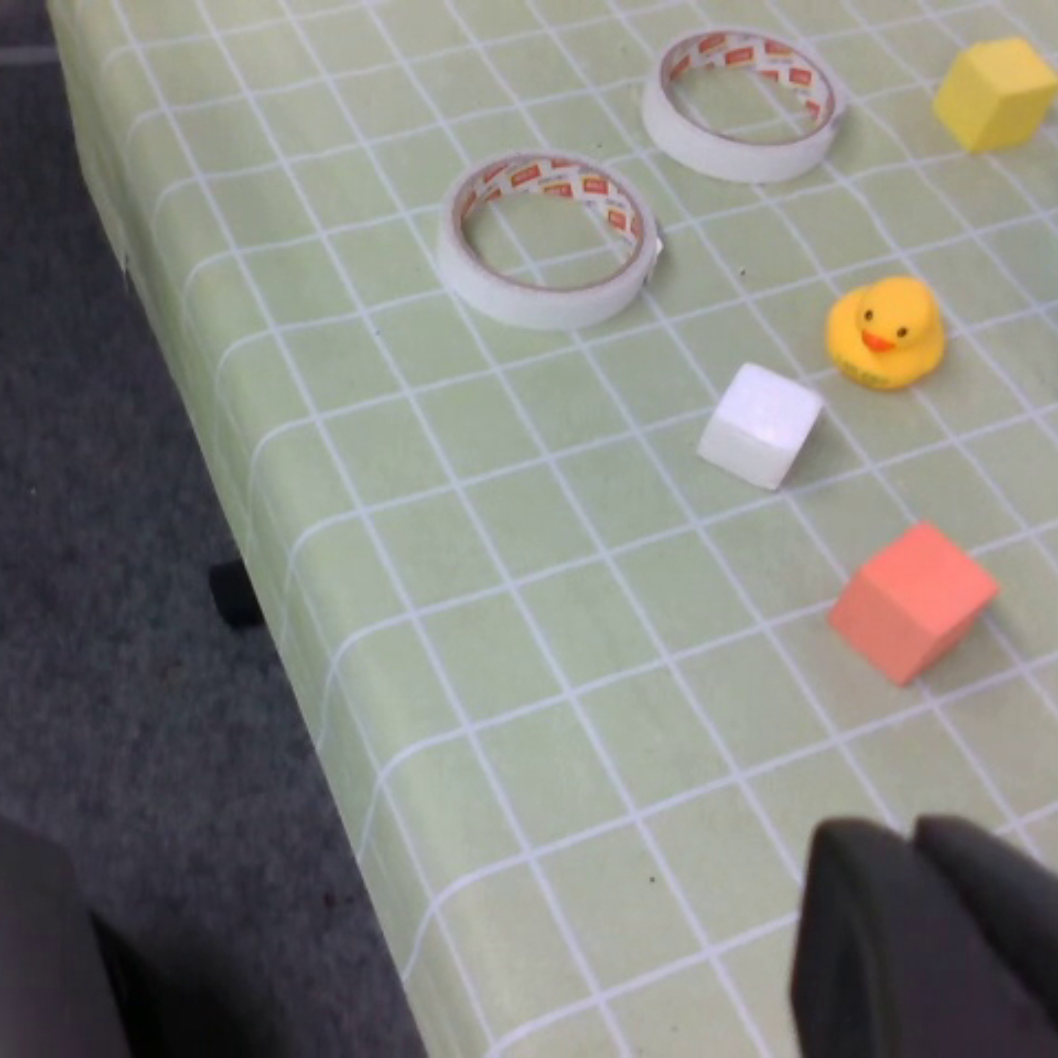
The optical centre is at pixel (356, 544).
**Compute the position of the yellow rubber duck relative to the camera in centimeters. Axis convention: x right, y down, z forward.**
(21.1, -8.3, 53.4)

